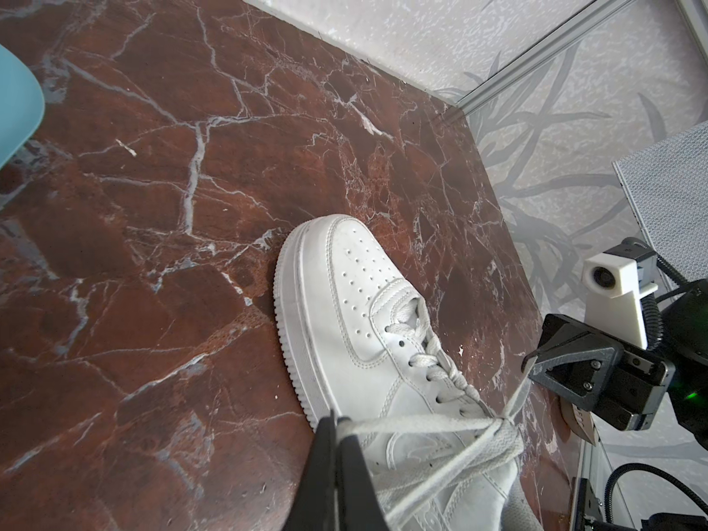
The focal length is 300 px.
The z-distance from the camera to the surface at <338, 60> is 15 inches.
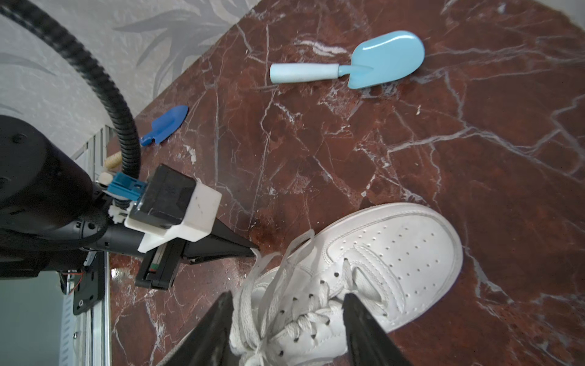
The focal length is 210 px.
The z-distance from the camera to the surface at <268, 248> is 11 inches.
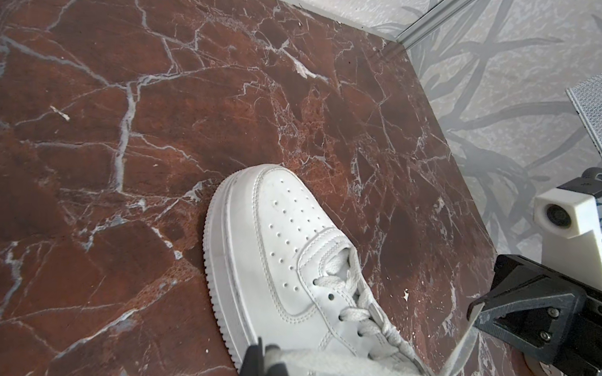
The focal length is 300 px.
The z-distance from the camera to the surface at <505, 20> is 27 inches.
